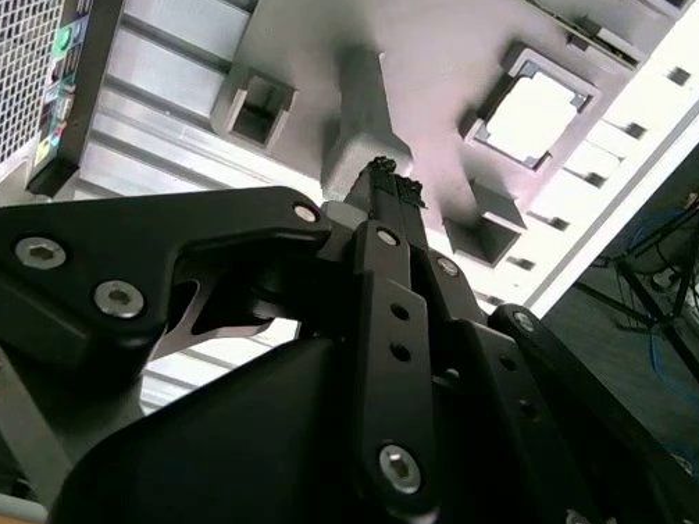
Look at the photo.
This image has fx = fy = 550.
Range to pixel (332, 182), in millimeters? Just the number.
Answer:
213
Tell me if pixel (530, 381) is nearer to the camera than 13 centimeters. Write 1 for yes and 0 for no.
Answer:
1
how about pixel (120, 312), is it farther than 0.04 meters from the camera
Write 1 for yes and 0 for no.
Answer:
1
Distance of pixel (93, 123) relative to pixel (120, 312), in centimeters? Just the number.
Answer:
32.1
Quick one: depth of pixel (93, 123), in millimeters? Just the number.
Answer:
347
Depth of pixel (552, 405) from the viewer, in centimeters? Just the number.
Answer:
10.5
